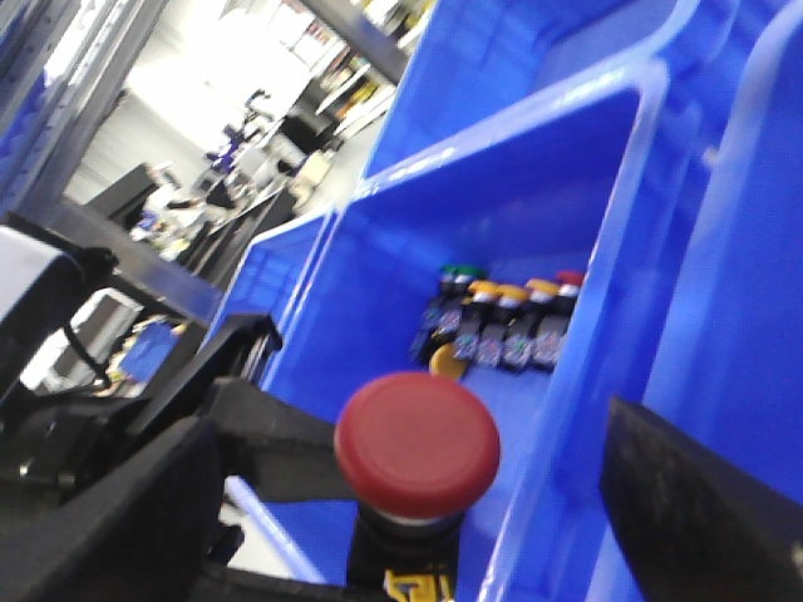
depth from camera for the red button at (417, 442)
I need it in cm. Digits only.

13.6

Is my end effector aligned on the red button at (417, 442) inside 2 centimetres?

yep

